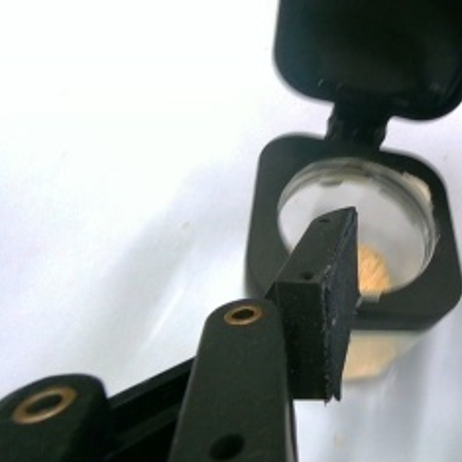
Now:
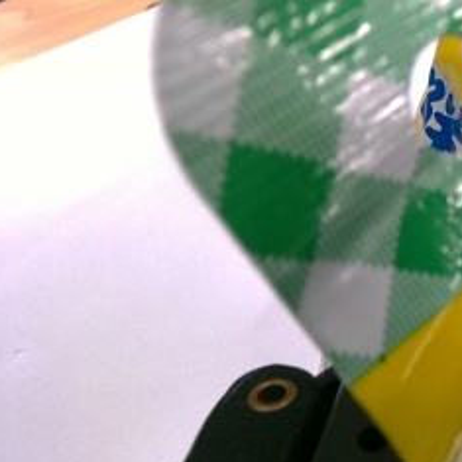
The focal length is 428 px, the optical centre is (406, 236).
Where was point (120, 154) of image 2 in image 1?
out of view
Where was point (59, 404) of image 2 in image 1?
out of view
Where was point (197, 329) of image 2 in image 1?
out of view
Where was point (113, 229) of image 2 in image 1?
out of view
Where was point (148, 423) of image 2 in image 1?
out of view
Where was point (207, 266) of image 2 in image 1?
out of view
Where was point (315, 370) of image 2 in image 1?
out of view
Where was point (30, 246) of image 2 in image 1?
out of view
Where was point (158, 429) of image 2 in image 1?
out of view
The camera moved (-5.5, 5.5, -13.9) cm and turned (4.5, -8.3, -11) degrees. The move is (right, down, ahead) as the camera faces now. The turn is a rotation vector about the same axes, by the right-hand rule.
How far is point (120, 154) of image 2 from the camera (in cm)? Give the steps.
Same point in image 1: out of view, so can't triangulate
Depth ≈ 29.2 cm
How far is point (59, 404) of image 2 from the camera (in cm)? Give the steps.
Same point in image 1: out of view, so can't triangulate
Depth ≈ 20.9 cm
